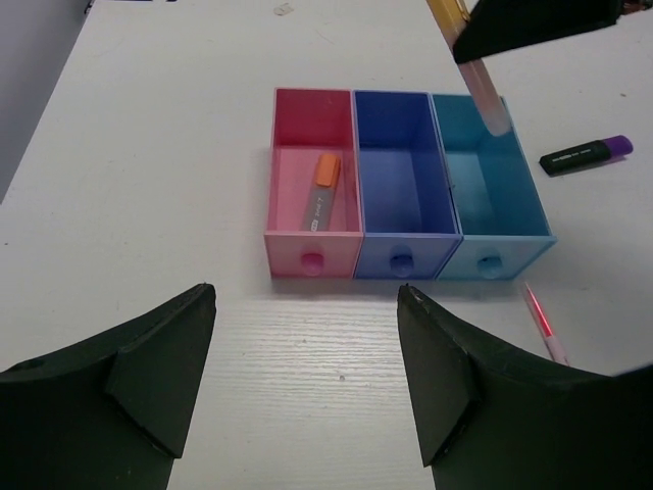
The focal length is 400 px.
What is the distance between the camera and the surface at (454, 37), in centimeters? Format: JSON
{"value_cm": 23.8}
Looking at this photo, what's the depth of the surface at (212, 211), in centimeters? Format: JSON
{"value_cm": 39.1}
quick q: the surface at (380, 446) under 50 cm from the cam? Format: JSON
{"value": true}
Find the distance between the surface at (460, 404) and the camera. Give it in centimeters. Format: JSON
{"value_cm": 8.1}
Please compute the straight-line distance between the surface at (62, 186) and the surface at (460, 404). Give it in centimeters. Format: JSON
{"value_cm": 44.0}
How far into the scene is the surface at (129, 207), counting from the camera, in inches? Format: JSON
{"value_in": 15.4}
